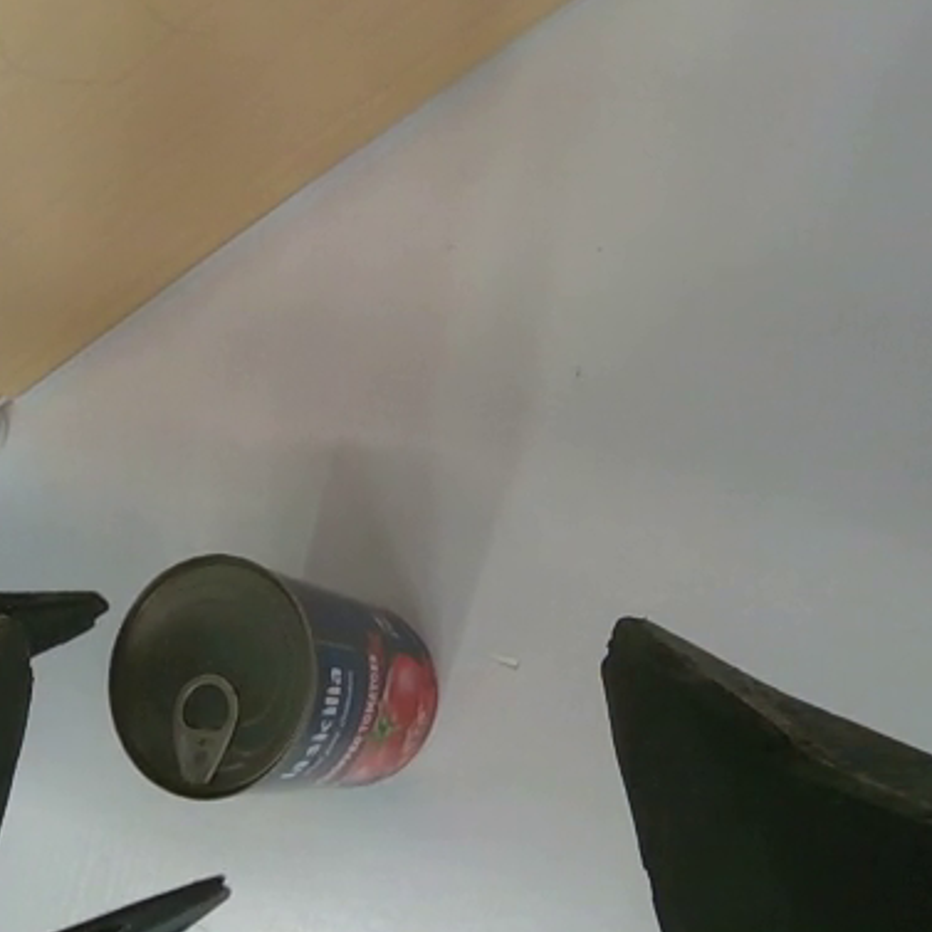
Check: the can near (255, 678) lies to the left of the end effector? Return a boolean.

true

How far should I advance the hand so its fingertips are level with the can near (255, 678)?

6.5 cm

